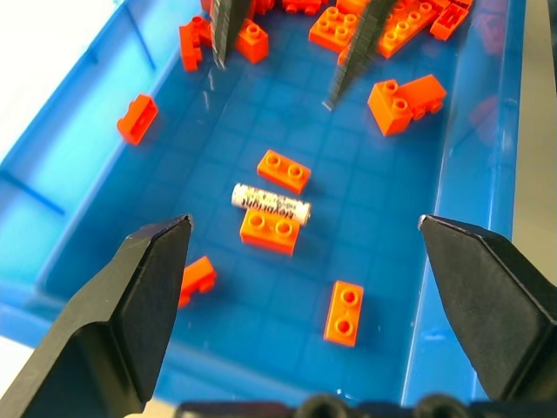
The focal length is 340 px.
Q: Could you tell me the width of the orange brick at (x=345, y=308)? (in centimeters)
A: The orange brick at (x=345, y=308): about 1.5 centimeters.
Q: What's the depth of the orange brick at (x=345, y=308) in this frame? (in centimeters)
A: Estimated at 17.4 centimeters.
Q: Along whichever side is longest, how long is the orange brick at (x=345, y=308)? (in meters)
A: Estimated 0.029 meters.
